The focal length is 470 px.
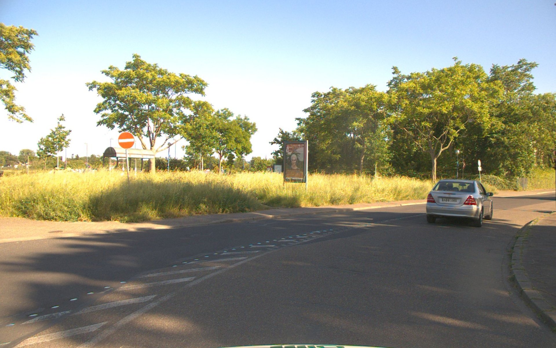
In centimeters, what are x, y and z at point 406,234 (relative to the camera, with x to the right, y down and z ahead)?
(328, 158, 1238)

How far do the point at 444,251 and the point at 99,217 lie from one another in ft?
33.1

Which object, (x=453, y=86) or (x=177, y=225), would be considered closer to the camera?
(x=177, y=225)

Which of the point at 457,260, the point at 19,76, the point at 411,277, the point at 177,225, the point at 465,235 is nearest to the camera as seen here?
the point at 411,277

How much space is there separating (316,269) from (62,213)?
1022 centimetres

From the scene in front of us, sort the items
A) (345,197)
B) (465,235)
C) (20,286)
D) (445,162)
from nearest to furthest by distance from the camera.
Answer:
(20,286) → (465,235) → (345,197) → (445,162)

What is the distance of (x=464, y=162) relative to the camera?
59265 mm

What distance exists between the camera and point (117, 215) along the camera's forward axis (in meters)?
14.6

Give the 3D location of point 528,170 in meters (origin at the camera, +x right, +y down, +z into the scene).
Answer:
(28.68, -0.06, 54.43)

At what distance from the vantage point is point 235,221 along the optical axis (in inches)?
611

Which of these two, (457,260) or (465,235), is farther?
(465,235)

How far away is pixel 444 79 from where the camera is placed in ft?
145

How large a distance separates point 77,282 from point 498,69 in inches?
1911

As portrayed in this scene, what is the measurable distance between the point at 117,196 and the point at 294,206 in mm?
7984

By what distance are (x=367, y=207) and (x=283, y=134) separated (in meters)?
44.6

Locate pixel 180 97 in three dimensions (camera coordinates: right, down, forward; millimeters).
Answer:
(-10876, -7508, 49819)

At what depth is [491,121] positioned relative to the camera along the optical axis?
44378 millimetres

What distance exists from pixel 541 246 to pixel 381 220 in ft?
19.5

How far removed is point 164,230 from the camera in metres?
12.5

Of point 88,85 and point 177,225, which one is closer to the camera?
point 177,225

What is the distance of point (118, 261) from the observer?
7967mm

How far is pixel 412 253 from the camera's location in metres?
9.48

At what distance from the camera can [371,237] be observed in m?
11.7
